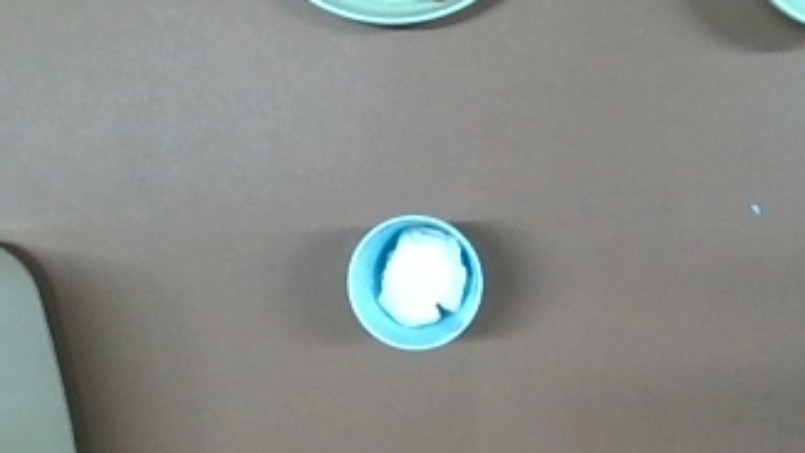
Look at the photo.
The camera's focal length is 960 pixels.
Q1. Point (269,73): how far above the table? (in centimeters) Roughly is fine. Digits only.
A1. 0

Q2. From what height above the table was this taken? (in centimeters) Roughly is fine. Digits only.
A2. 62

